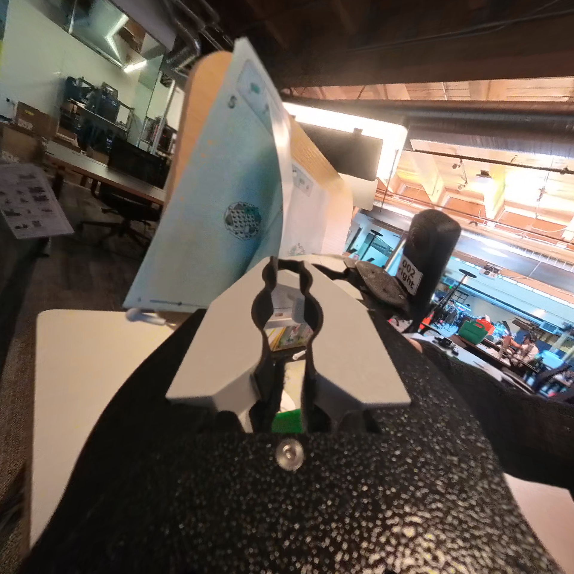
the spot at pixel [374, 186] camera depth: 0.5 meters
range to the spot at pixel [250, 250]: 0.2 meters
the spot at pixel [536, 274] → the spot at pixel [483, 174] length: 2.8 meters
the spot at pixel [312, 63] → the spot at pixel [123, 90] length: 3.7 meters
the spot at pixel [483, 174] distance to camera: 3.8 meters
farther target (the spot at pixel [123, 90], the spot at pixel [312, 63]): the spot at pixel [123, 90]
